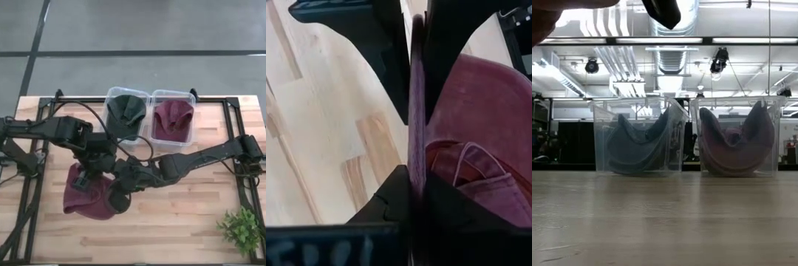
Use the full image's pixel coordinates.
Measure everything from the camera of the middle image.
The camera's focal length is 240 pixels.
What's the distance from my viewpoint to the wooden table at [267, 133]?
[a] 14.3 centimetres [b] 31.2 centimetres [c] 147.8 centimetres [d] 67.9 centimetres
b
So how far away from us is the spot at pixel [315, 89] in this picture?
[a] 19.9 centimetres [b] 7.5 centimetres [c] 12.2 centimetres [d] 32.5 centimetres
d
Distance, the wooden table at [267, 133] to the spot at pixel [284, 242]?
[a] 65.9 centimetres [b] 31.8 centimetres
b
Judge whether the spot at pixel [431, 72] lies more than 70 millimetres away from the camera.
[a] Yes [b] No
a
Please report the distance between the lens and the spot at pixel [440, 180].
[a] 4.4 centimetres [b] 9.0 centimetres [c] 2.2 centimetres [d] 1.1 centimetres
b
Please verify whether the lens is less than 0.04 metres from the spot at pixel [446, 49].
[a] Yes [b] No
b
